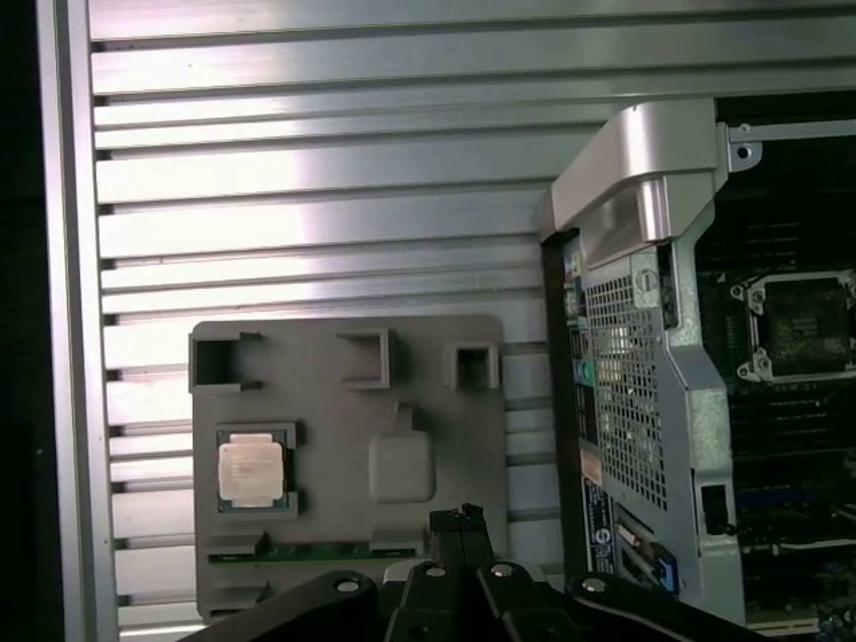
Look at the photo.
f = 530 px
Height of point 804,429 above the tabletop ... 0.02 m.
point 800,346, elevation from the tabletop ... 0.02 m.
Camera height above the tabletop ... 0.38 m.
